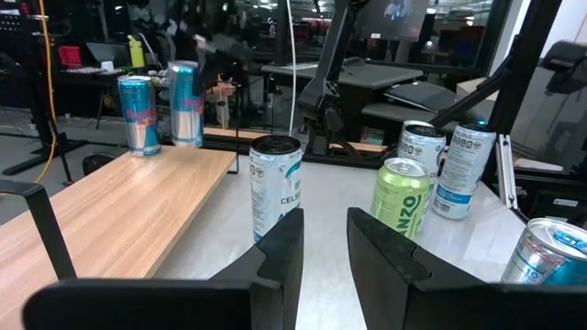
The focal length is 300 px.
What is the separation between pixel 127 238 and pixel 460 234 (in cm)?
46.1

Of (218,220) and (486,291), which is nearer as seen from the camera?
(486,291)

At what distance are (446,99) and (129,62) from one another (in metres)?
2.138

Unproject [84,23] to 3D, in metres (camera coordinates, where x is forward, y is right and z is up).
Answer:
(2.460, -1.772, 1.213)

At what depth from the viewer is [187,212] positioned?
38.0cm

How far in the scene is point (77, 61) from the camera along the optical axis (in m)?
2.174

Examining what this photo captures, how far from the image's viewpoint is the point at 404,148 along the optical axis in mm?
408

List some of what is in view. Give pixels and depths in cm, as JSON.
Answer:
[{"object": "board", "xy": [120, 211], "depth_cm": 36.9}]

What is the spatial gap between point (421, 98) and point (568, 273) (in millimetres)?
870

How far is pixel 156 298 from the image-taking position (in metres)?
0.036

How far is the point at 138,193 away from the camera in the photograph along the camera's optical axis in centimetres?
41.2

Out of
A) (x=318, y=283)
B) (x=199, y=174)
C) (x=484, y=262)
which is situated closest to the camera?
(x=318, y=283)

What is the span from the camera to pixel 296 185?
1.060ft

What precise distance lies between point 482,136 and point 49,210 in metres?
0.493

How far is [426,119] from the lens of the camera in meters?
0.864

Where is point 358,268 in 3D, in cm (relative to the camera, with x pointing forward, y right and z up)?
(9.0, 1.9, -3.0)

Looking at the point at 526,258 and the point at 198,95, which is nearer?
the point at 526,258

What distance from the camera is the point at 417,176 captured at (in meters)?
0.352
